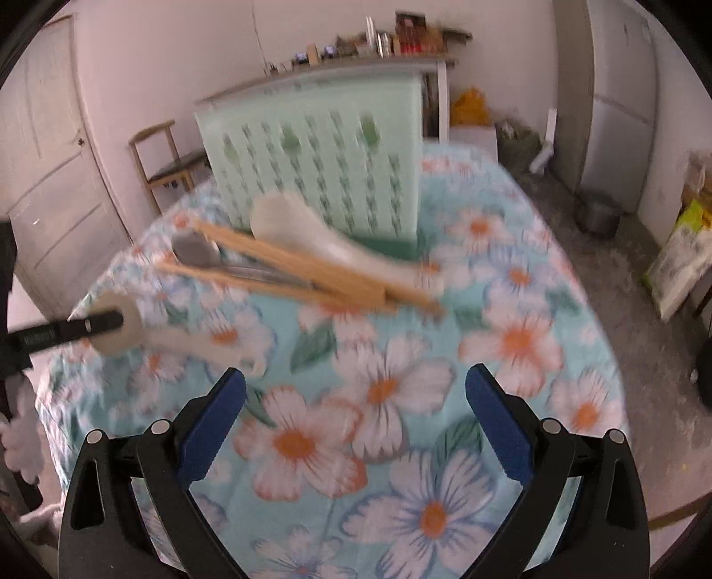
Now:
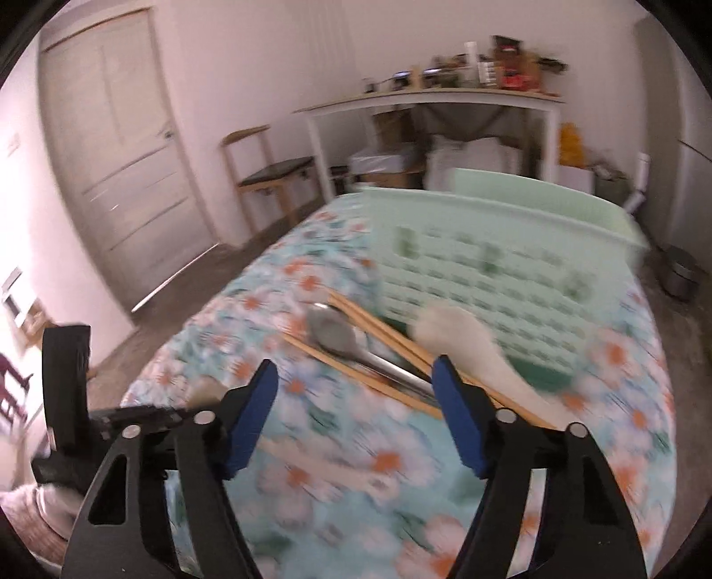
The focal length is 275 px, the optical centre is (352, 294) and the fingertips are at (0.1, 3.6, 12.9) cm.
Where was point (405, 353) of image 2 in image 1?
[246, 250]
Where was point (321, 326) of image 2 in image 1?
[187, 250]
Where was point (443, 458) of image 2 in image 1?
[278, 328]
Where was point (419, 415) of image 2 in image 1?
[258, 296]
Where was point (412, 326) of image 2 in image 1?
[252, 226]
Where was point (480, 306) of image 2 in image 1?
[299, 185]
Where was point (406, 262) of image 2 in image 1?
[235, 165]
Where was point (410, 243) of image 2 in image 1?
[233, 147]
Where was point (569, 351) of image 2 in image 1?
[394, 208]
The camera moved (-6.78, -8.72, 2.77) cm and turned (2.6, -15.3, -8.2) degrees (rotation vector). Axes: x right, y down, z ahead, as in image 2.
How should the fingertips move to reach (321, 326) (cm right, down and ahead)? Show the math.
Match in image 1: (187, 250)
Lens distortion: too large to triangulate
Estimated depth ≈ 27.2 cm
Right of the camera = (x - centre x) * depth / focal length = (321 - 352) * 27.2 / 275 = -3.1 cm
Down from the camera = (y - centre y) * depth / focal length = (326 - 294) * 27.2 / 275 = 3.2 cm
From the fingertips = (right, down, depth) - fingertips = (-3.1, 3.2, 27.2) - (0.1, 3.6, 12.9) = (-3.2, -0.4, 14.3) cm
Between the fingers? no
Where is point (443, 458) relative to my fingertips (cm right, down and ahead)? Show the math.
Match in image 1: (278, 328)
Lens distortion: too large to triangulate
Estimated depth ≈ 15.9 cm
Right of the camera ≈ 6.4 cm
Down from the camera ≈ 11.4 cm
From the fingertips = (right, down, depth) - fingertips = (6.4, 11.4, 15.9) - (0.1, 3.6, 12.9) = (6.3, 7.8, 3.0) cm
Between the fingers? no
